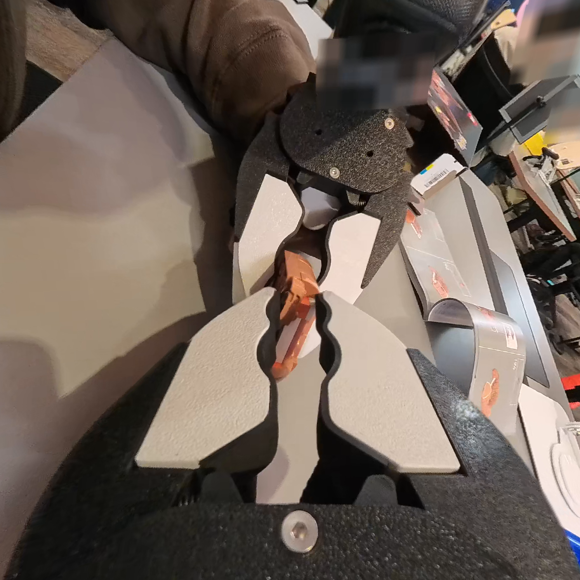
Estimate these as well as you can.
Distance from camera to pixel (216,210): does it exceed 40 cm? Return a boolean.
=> False
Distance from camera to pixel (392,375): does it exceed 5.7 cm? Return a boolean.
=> True
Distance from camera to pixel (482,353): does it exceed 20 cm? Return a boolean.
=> True
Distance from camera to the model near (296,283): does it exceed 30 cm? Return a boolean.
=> False
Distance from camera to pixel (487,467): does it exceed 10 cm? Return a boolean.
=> False
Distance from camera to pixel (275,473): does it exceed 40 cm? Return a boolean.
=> False
